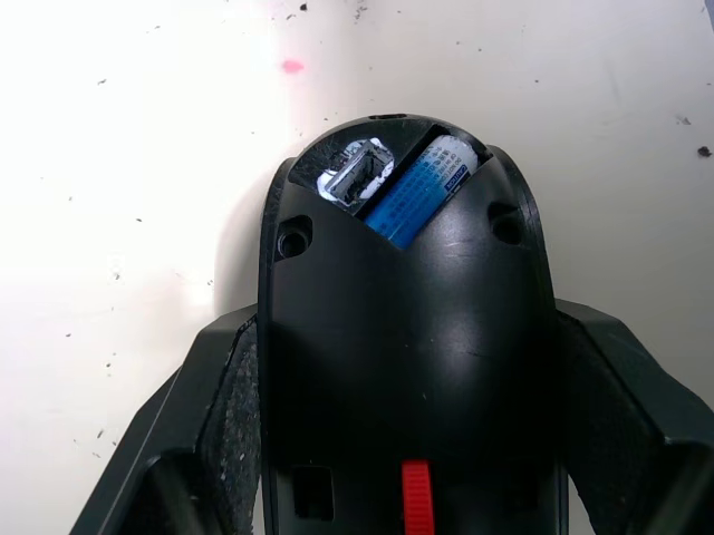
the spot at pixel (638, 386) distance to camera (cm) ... 6
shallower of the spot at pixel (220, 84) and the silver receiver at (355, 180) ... silver receiver at (355, 180)
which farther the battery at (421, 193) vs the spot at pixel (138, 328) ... spot at pixel (138, 328)
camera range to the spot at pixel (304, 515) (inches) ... 3
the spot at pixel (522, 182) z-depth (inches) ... 4
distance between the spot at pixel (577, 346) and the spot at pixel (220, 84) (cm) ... 12
